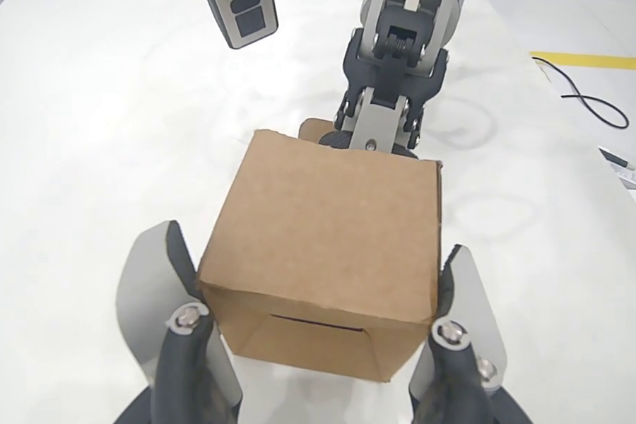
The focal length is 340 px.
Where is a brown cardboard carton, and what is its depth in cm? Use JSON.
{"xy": [319, 267], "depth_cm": 11.2}
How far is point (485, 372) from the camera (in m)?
0.084
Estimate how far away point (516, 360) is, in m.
0.185
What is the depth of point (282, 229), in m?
0.120
